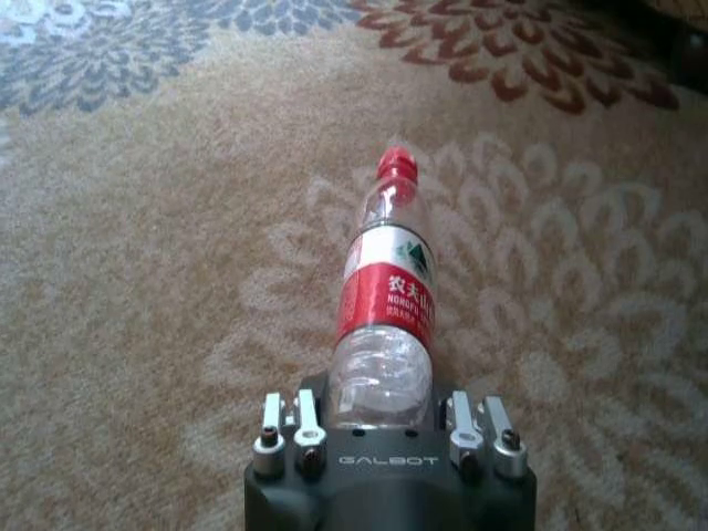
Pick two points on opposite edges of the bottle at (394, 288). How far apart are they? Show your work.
True size: about 5.3 cm
Edge pixels: (343, 286), (435, 291)
Size in pixels = sqrt((435 - 343)^2 + (291 - 286)^2) = 92 px
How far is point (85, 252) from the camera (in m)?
0.290
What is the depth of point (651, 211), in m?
0.327
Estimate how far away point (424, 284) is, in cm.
20.3
